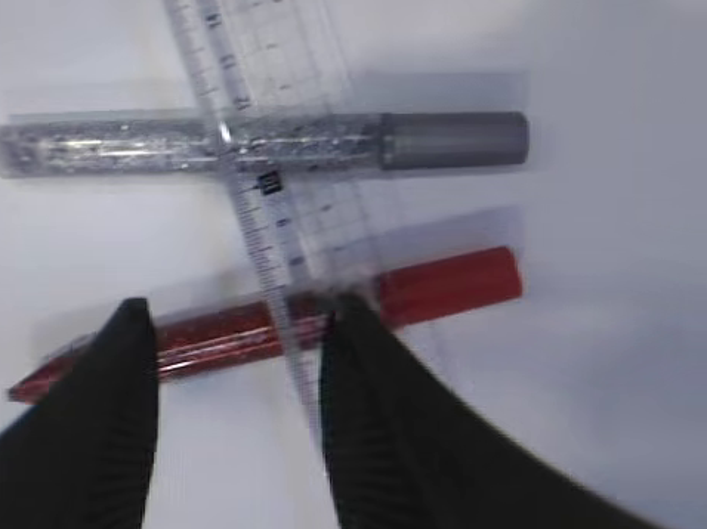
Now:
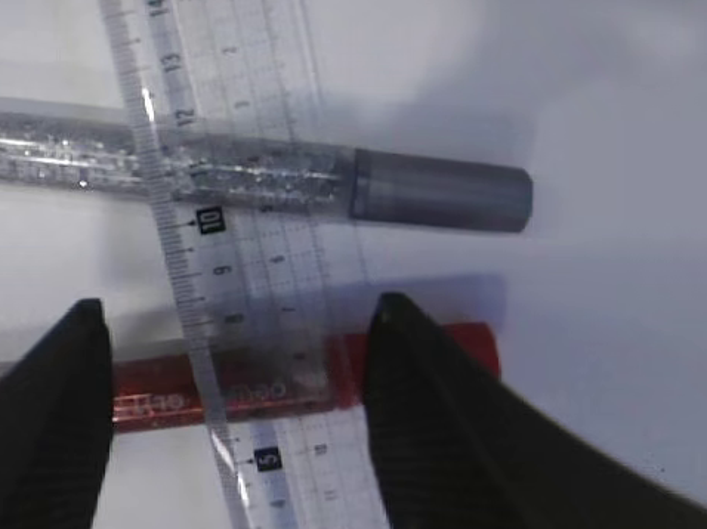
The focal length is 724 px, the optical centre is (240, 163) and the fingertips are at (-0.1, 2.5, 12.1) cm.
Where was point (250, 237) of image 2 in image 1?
[302, 193]
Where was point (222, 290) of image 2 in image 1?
[285, 238]
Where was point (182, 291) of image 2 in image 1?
[254, 243]
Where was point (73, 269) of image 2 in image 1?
[170, 236]
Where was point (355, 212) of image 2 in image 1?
[385, 163]
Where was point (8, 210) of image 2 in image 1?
[113, 199]
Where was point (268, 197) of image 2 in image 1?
[314, 159]
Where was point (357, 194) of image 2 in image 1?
[384, 149]
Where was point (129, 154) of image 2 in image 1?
[202, 139]
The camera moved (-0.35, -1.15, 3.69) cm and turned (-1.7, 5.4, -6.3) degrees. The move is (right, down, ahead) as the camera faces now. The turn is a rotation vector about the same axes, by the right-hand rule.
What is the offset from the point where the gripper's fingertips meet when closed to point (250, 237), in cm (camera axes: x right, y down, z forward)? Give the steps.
Match in image 1: (302, 193)
Lens distortion: small
With the camera's turn undone = (302, 193) rotated by (1.7, -5.4, 6.3) degrees = (231, 174)
Shift in y = 174 - 237 = -63 px
Pixels from centre = 174 - 163 = 11 px
Depth = (focal length · move down - pixels from centre · move ahead) / shift = (724 · (-1.15) - 11 · 3.69) / (-63) = (-832.6 - 40.59) / (-63) = -873.19 / (-63) = 13.9 cm
Right of the camera = (x - centre x) · depth / focal length = (250 - 240) · 13.9 / 724 = 0.2 cm
Down from the camera = (y - centre y) · depth / focal length = (237 - 163) · 13.9 / 724 = 1.4 cm
From the fingertips = (right, down, depth) - fingertips = (0.2, 1.4, 13.9) - (-0.1, 2.5, 12.1) = (0.3, -1.1, 1.8) cm
Between the fingers? no
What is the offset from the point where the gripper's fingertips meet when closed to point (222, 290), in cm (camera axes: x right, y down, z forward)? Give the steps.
Match in image 1: (285, 238)
Lens distortion: small
With the camera's turn undone = (285, 238) rotated by (1.7, -5.4, 6.3) degrees = (210, 217)
Shift in y = 217 - 290 = -73 px
Pixels from centre = 217 - 163 = 54 px
Depth = (focal length · move down - pixels from centre · move ahead) / shift = (724 · (-1.15) - 54 · 3.69) / (-73) = (-832.6 - 199.26) / (-73) = -1031.86 / (-73) = 14.1 cm
Right of the camera = (x - centre x) · depth / focal length = (222 - 240) · 14.1 / 724 = -0.4 cm
Down from the camera = (y - centre y) · depth / focal length = (290 - 163) · 14.1 / 724 = 2.5 cm
From the fingertips = (right, down, depth) - fingertips = (-0.4, 2.5, 14.1) - (-0.1, 2.5, 12.1) = (-0.3, 0.0, 2.0) cm
Between the fingers? no
